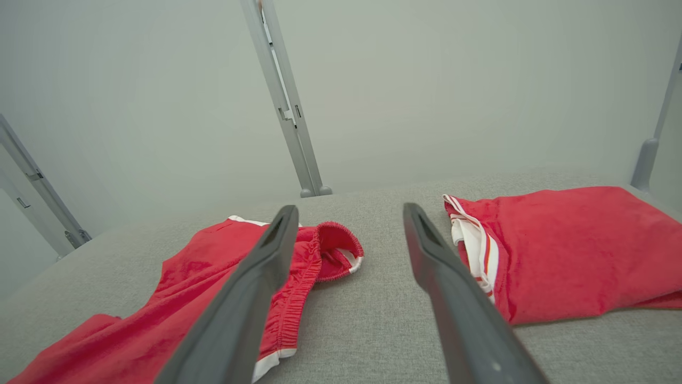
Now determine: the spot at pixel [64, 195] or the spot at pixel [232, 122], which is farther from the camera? spot at pixel [64, 195]
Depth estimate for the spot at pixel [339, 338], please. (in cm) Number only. 23.6
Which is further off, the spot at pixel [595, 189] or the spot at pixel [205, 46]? spot at pixel [205, 46]
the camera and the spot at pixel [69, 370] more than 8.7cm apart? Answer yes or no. yes
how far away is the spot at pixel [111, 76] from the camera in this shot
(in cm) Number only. 78.7
